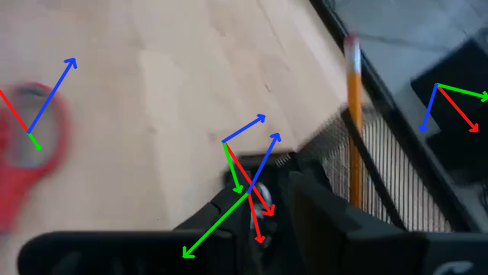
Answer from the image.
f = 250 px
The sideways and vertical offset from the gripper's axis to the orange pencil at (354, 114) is 58 millimeters to the right and 16 millimeters up.
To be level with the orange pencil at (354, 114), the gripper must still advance 54 millimeters.
